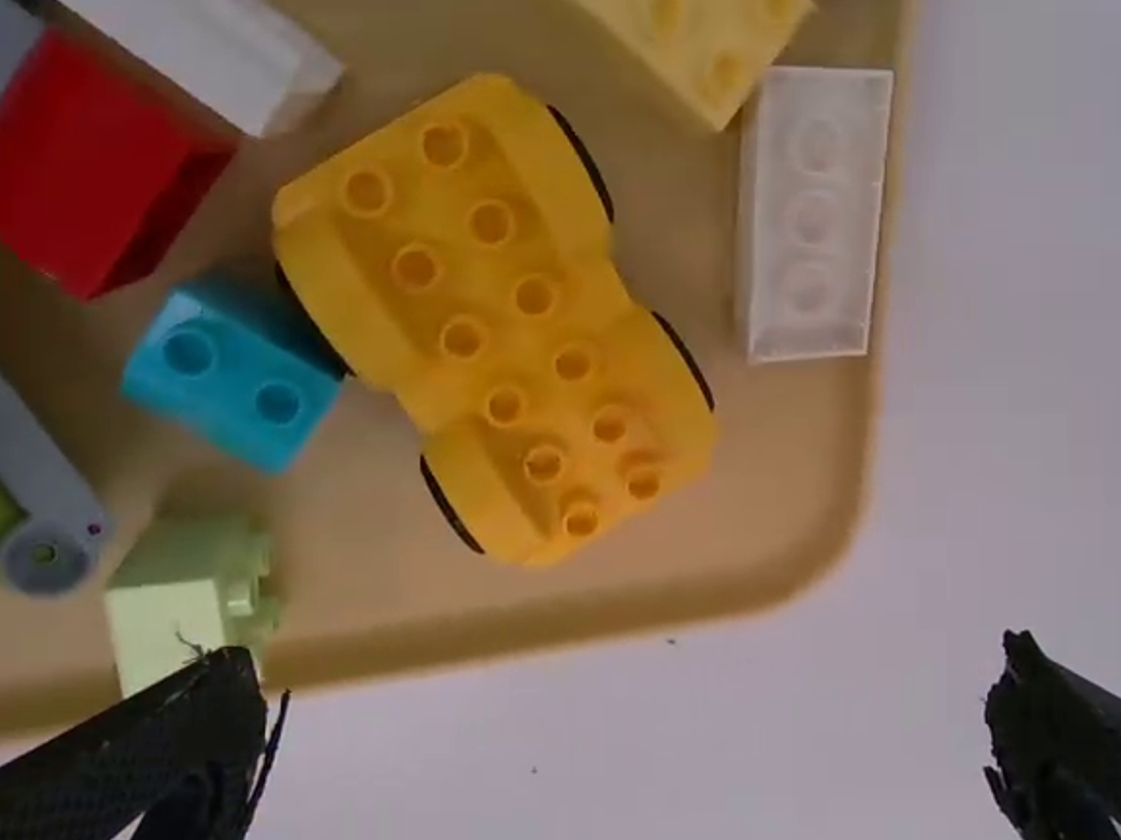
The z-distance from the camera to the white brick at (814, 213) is 17.3 centimeters.
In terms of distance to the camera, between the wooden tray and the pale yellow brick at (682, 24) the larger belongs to the wooden tray.
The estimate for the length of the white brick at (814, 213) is 6.5 centimeters.
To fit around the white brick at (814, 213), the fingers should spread 3.4 centimeters.
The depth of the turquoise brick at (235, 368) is 13.3 centimeters.
